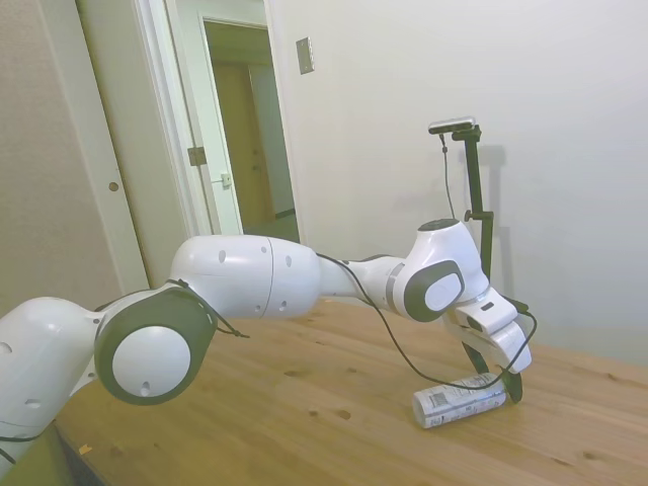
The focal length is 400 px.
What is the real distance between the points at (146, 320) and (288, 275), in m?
0.164
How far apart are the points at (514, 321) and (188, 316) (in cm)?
48.9
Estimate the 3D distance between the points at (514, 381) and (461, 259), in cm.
23.6
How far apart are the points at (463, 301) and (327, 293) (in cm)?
22.0
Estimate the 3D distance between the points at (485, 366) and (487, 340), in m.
0.141
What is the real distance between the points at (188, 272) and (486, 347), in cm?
49.9
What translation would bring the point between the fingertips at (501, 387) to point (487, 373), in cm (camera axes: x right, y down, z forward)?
-1.1, -1.4, 3.6
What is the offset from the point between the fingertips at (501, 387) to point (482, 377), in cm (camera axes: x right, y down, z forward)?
-2.2, -0.7, 3.5
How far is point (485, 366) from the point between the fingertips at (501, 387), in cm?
4.7
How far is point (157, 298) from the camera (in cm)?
42.4
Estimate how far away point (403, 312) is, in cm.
60.8
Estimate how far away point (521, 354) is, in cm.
61.4
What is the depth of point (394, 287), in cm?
61.4
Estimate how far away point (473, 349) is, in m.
0.759
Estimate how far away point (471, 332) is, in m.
0.703
